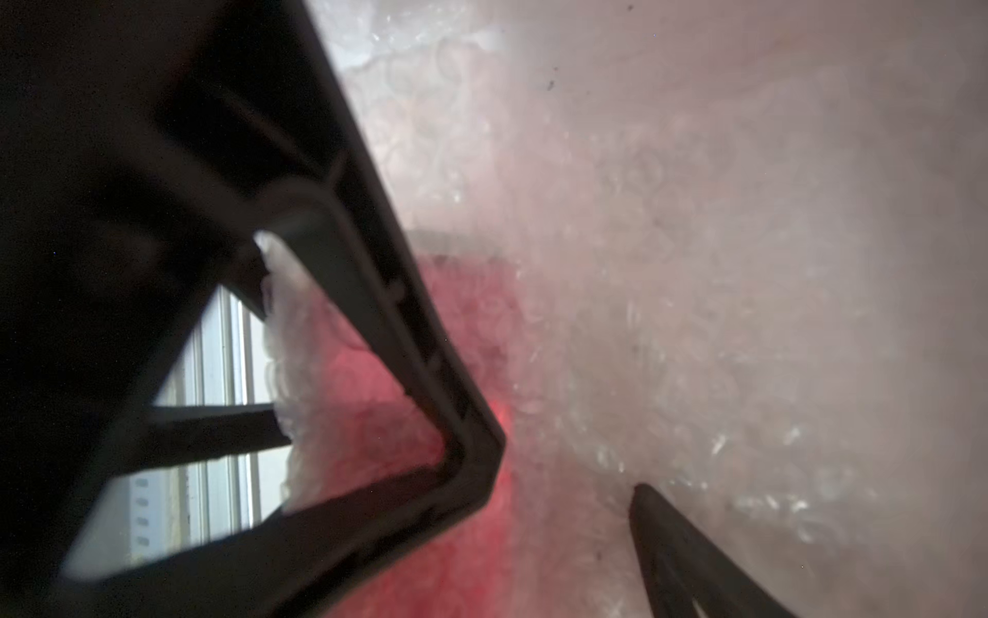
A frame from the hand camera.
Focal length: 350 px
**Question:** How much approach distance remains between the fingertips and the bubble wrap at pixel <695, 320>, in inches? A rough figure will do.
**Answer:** 1

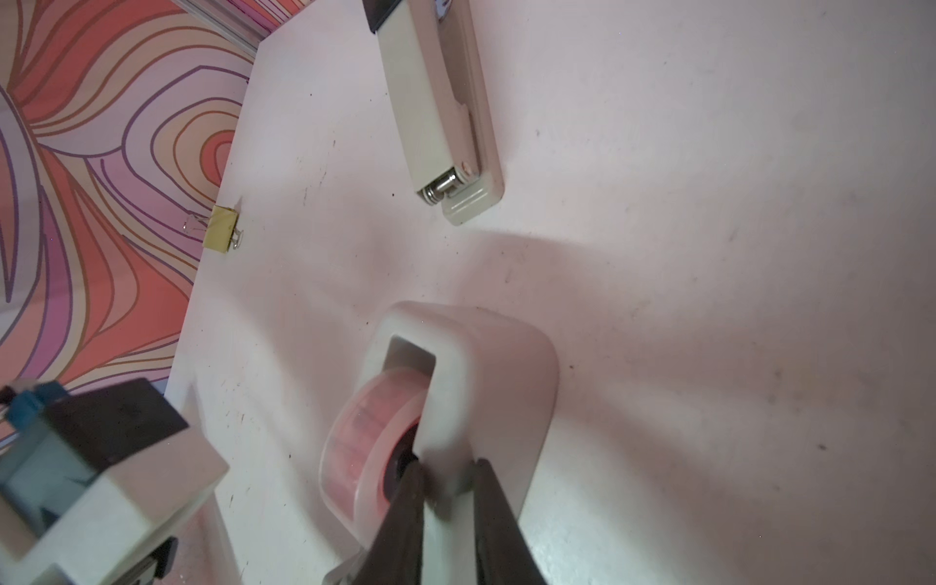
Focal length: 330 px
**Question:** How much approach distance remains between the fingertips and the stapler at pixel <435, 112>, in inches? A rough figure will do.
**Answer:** 4

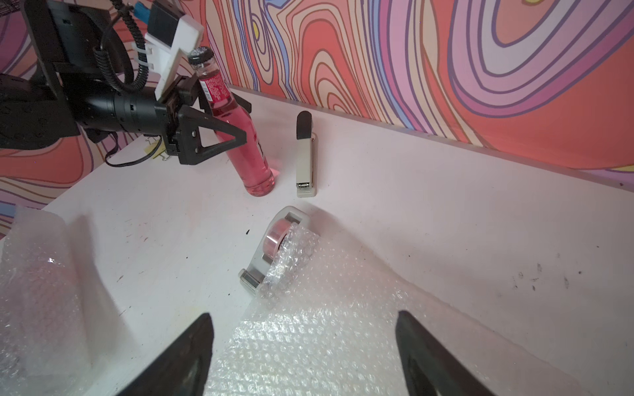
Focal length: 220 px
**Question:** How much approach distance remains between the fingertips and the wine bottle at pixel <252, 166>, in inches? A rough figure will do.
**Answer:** 10

